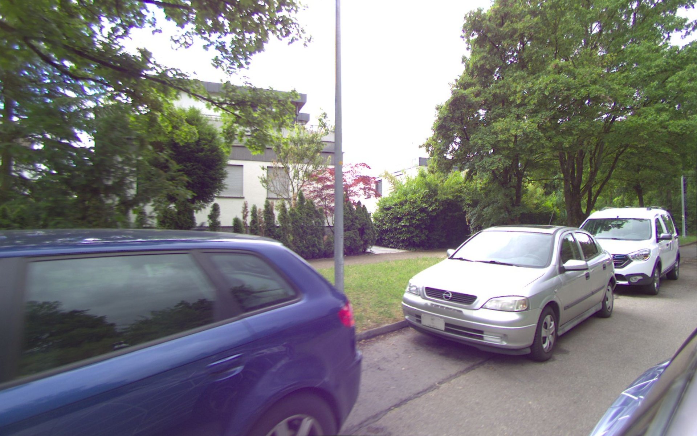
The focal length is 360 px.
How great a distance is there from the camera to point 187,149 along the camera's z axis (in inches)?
386

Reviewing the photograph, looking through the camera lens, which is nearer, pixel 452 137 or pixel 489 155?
pixel 489 155

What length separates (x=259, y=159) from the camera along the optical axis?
1740cm

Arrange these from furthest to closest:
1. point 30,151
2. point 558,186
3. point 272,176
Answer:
1. point 558,186
2. point 272,176
3. point 30,151

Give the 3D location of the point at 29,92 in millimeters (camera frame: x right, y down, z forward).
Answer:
(-3078, -1138, 3527)

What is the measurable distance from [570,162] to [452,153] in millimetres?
7298

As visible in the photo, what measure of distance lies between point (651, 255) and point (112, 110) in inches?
366

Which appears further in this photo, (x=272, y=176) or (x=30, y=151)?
(x=272, y=176)

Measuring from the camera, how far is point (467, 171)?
15.8 metres

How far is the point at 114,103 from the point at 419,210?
45.0ft

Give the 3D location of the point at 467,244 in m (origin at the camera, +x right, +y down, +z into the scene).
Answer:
(1.86, 0.44, 5.43)

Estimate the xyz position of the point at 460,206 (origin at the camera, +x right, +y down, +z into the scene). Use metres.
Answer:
(6.10, -0.38, 18.91)

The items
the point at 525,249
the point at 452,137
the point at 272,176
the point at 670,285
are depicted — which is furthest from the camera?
the point at 272,176

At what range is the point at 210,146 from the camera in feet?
33.5

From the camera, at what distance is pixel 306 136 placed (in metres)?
13.4

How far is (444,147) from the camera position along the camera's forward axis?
12939 mm

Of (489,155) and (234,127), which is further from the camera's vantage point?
(489,155)

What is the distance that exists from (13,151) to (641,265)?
9.84 m

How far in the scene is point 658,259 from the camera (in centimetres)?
719

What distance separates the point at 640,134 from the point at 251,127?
1402cm

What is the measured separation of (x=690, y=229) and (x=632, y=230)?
90.1 feet

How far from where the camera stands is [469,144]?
1255 cm

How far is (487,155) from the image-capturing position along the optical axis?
37.8 feet
